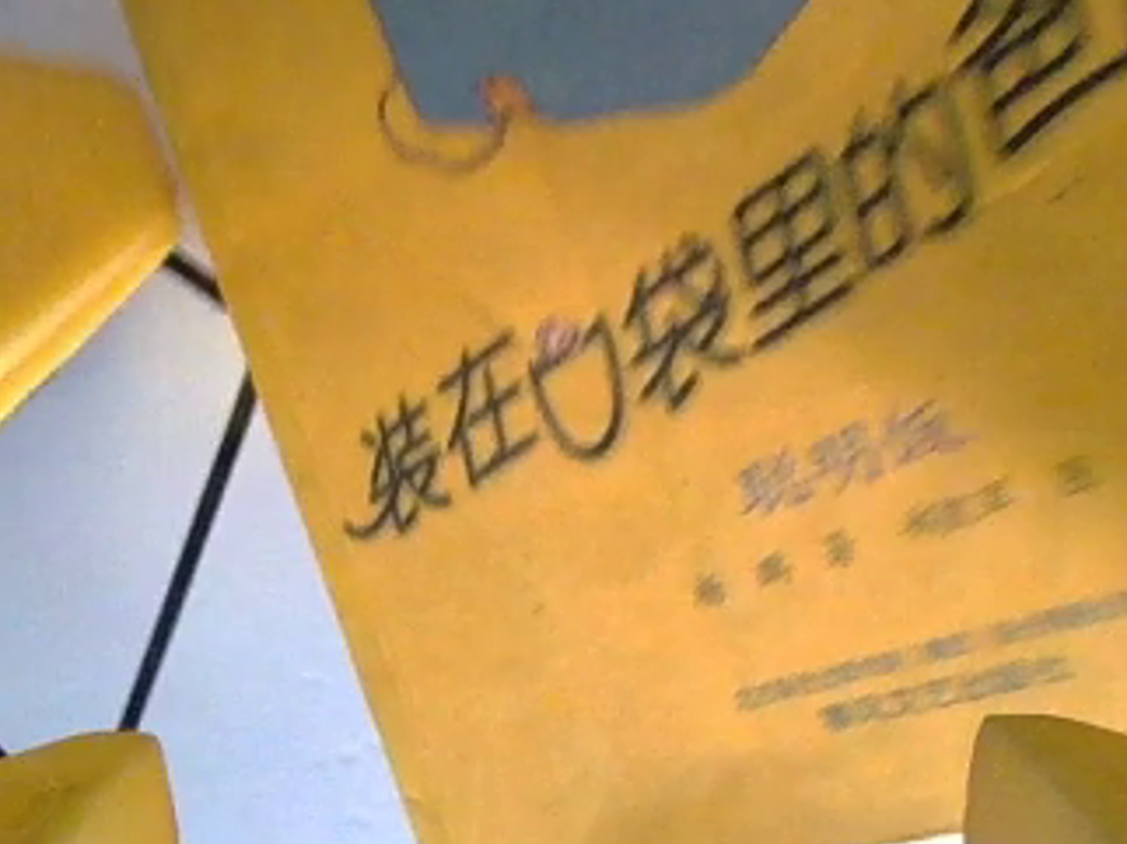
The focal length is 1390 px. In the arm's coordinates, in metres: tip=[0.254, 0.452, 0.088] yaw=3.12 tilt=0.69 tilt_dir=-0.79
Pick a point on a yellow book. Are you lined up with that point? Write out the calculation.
Yellow book: at (887, 218)
Where the gripper would land if it went straight down: (847, 611)
Gap right in the picture: about 0.006 m
Gap up in the picture: about 0.040 m
Picture right, in the arm's axes = (cos(yaw), sin(yaw)) = (cos(3.12), sin(3.12)) = (-1.000, 0.022)
Picture up, in the arm's axes = (-sin(yaw), cos(yaw)) = (-0.022, -1.000)
Move = gap right * picture right + gap up * picture up = 0.006 * (-1.000, 0.022) + 0.040 * (-0.022, -1.000) = (-0.007, -0.040) m
Target = tip + move = (0.254, 0.452) + (-0.007, -0.040) = (0.247, 0.412) m
Length of the move = sqrt((-0.007)^2 + (-0.040)^2) = 0.041 m
Lined up (within 0.02 m)? 0.041 >= 0.02, so no
